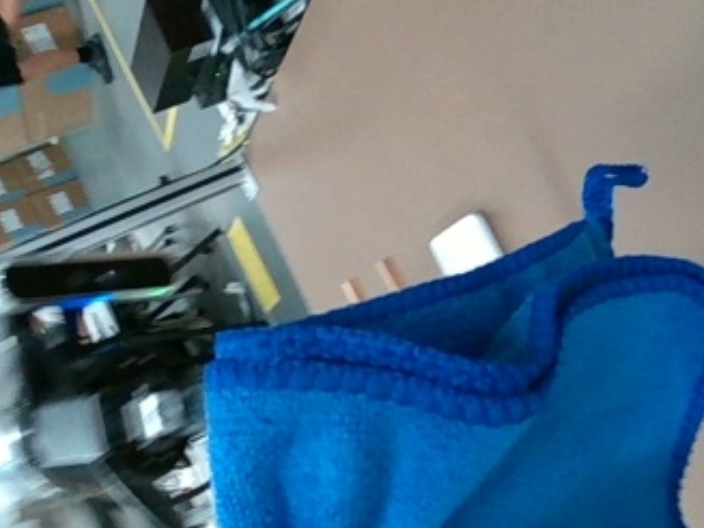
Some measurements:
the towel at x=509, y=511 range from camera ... 17.0cm
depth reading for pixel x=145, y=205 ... 149.9cm
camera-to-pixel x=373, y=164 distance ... 105.5cm
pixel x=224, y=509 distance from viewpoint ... 14.6cm
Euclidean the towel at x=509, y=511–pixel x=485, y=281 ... 5.0cm
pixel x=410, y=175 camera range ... 98.2cm
